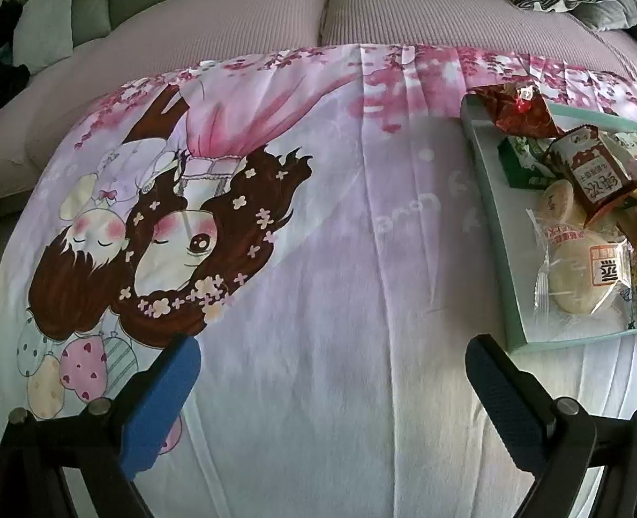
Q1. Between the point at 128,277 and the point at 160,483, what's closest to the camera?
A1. the point at 160,483

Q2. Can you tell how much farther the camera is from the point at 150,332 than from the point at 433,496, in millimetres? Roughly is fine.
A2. about 75 millimeters

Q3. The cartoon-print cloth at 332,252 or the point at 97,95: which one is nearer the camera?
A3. the cartoon-print cloth at 332,252

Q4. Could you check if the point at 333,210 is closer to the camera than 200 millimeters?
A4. nope

